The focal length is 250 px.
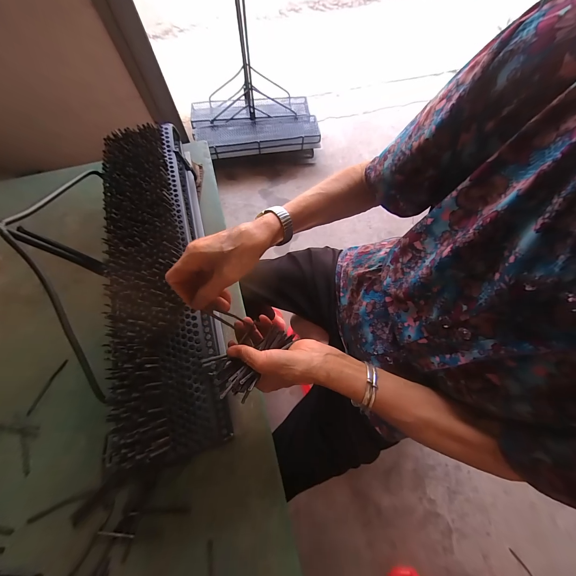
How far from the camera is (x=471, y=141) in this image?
22.1 cm

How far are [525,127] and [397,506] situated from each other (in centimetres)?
111.4

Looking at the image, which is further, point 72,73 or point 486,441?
point 72,73

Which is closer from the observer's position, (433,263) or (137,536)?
(433,263)

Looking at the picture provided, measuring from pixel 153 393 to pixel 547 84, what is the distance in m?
0.480

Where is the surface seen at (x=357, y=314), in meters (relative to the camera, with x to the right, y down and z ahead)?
(0.116, 0.045, 0.429)

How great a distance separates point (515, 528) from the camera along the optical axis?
2.798 ft

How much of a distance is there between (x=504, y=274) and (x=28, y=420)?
686mm

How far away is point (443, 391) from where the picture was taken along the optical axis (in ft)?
1.057

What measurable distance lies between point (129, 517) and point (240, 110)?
1.657m

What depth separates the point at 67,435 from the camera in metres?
0.418

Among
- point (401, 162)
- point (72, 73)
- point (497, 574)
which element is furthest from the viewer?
point (72, 73)

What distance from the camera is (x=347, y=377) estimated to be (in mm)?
299

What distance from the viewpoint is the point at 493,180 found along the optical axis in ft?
0.682

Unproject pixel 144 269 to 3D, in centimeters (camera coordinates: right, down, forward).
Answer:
(-22.4, -2.9, 39.7)

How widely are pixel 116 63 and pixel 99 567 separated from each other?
5.423 ft

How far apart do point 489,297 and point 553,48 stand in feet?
0.555

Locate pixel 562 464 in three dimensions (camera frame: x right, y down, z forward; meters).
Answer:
(0.239, 0.153, 0.222)

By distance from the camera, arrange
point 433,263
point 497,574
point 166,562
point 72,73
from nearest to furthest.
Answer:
point 433,263, point 166,562, point 497,574, point 72,73

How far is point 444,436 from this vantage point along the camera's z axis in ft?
0.953

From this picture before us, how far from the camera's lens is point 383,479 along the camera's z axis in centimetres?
87.5

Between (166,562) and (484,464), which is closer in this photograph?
(484,464)

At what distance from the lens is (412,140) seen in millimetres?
278
